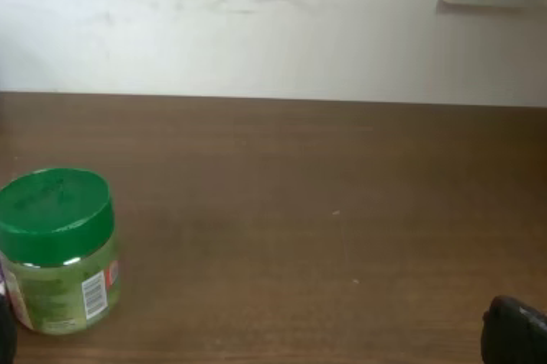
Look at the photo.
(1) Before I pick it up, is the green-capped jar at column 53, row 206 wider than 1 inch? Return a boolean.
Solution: true
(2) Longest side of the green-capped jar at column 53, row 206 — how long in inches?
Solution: The physical length of the green-capped jar at column 53, row 206 comes to roughly 3.9 inches.
